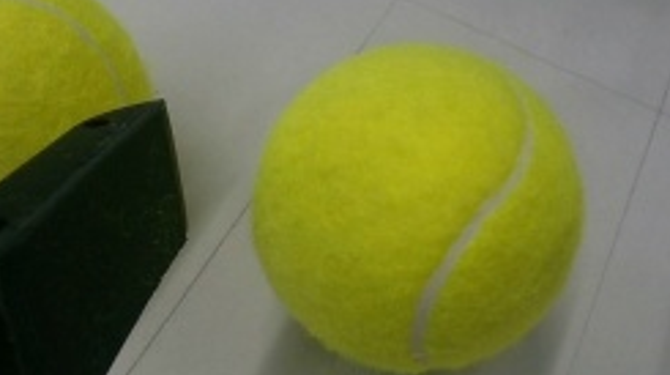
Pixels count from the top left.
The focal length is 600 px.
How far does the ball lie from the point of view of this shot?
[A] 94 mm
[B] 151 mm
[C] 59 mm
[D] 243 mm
A
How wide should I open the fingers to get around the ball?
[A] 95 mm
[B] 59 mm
B
